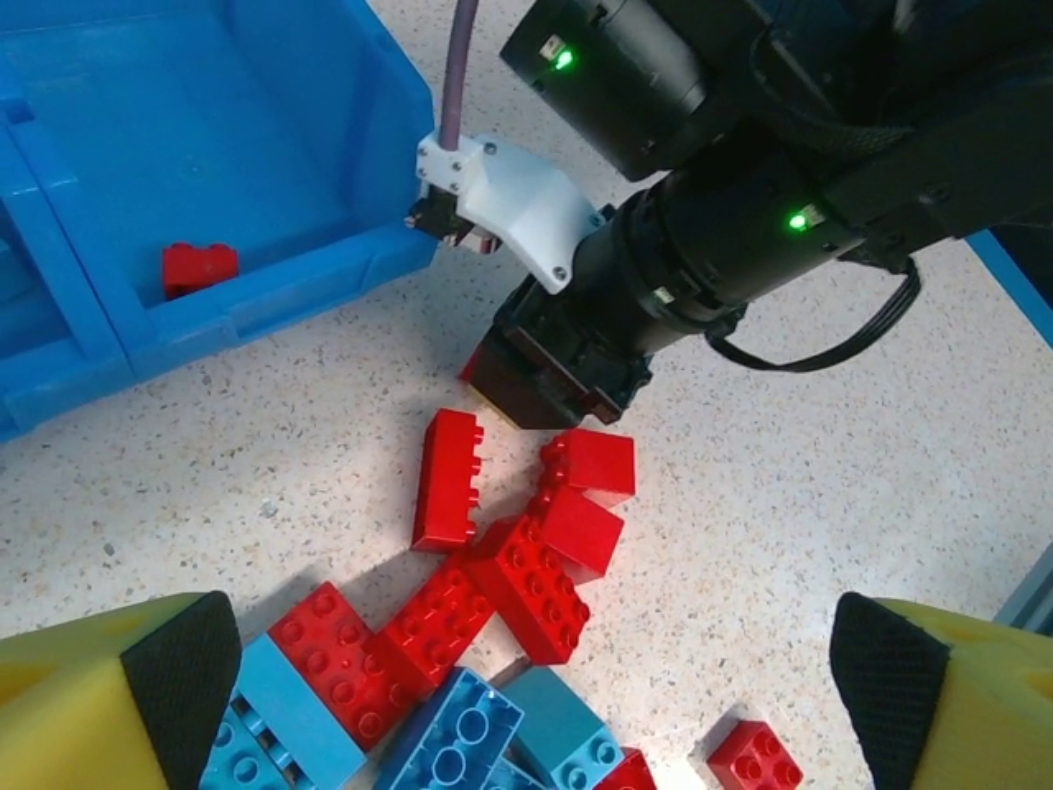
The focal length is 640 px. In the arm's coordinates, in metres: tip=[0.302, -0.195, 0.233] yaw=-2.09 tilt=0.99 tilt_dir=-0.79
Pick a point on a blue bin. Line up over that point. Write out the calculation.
Blue bin: at (265, 300)
Where the gripper would land: (356, 680)
Offset right in the image ≈ -0.062 m
Offset up in the image ≈ 0.151 m
Image right, in the arm's axes = (cos(yaw), sin(yaw)) = (cos(-2.09), sin(-2.09)) = (-0.496, -0.868)
Image up, in the arm's axes = (-sin(yaw), cos(yaw)) = (0.868, -0.496)
Move = offset right * image right + offset up * image up = -0.062 * (-0.496, -0.868) + 0.151 * (0.868, -0.496) = (0.162, -0.021) m
Target = tip + move = (0.302, -0.195) + (0.162, -0.021) = (0.464, -0.216) m
Length of the move = sqrt(0.162^2 + (-0.021)^2) = 0.163 m
Lined up to begin with (within 0.02 m)? 0.163 >= 0.02, so no
